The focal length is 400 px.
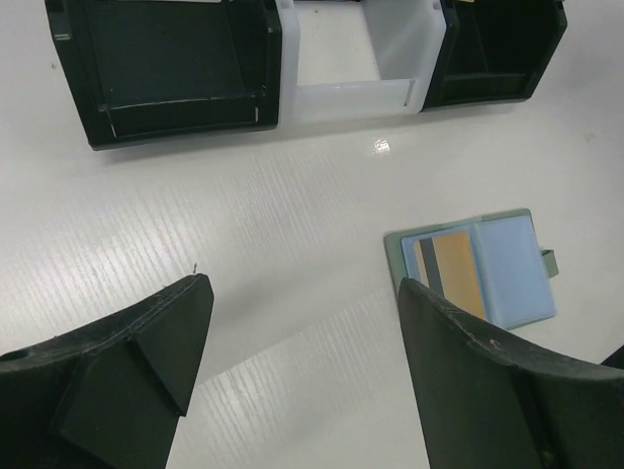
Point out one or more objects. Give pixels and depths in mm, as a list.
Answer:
- card holder [509, 270]: 343 mm

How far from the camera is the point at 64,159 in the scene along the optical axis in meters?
0.257

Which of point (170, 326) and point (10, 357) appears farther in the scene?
point (170, 326)

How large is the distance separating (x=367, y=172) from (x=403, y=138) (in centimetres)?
4.8

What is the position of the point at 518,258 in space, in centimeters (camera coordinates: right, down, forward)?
(18.3, 2.2, 34.8)

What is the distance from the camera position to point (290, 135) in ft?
1.006

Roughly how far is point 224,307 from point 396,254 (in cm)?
14.0

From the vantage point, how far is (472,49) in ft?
1.217

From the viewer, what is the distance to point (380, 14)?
0.324 metres

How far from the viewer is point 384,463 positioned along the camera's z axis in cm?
29.7

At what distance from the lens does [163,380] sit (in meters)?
0.103

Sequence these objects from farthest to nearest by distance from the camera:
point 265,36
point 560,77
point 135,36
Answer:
point 560,77, point 135,36, point 265,36

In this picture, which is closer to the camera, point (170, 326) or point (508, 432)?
point (508, 432)

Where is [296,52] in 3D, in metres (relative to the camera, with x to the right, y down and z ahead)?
(-0.009, -0.110, 0.241)

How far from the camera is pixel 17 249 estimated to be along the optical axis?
24.2cm

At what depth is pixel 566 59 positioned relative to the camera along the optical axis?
0.413 m

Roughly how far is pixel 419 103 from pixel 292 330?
0.199 meters

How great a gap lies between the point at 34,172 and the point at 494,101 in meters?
0.353
